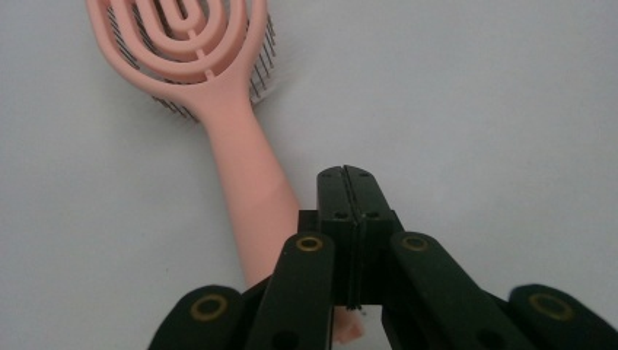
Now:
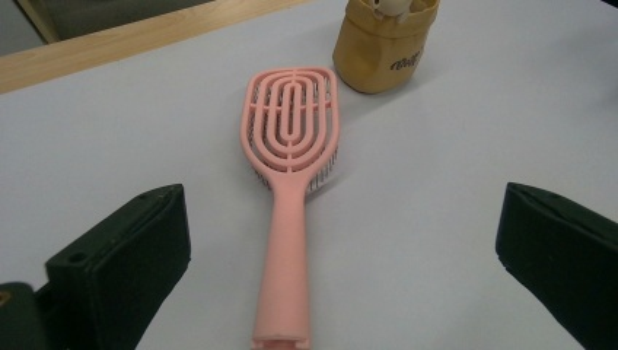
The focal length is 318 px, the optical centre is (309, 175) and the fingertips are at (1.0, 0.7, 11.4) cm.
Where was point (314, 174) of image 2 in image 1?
[250, 64]
